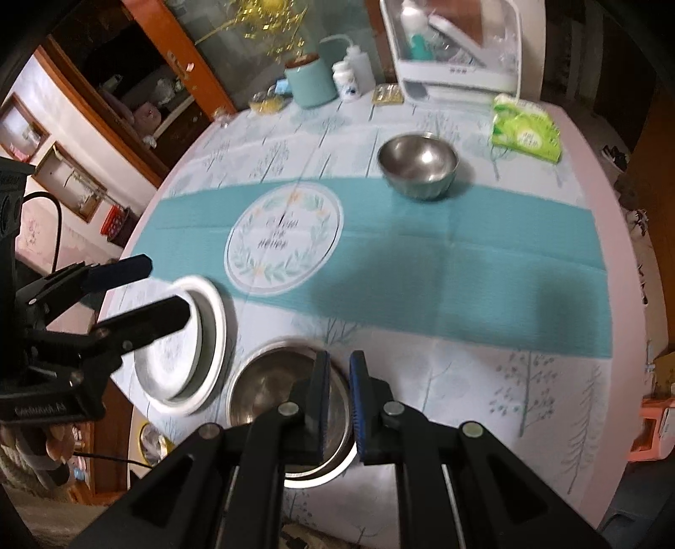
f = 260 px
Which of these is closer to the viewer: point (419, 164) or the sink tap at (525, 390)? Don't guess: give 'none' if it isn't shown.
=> none
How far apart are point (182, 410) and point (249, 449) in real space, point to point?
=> 32.8 cm
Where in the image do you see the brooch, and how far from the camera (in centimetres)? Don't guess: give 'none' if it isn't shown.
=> none
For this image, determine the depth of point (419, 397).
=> 23.8 cm
